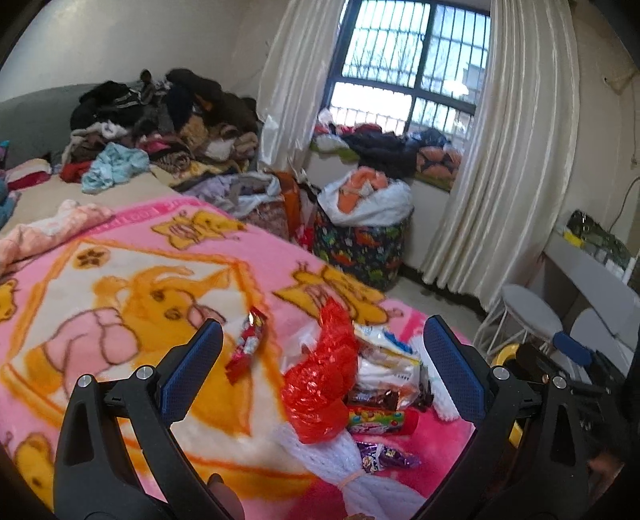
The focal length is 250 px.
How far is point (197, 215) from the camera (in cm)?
59.6
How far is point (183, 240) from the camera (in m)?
0.476
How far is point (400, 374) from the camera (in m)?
0.236
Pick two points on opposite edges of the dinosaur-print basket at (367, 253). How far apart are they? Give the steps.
Actual size ≈ 50.2 cm
Opposite edges: (314, 236), (403, 253)
Size in pixels = sqrt((403 - 314)^2 + (253 - 236)^2) = 91 px
